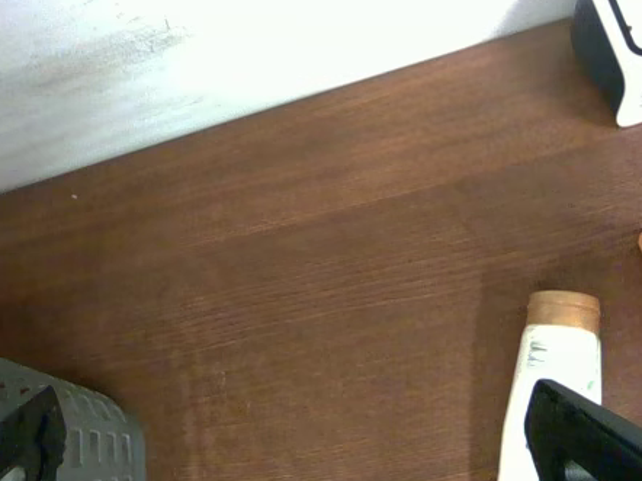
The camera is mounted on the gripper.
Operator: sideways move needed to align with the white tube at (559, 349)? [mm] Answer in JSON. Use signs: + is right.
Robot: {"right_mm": 186}
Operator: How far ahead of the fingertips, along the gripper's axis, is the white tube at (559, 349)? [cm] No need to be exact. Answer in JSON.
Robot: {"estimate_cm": 19}
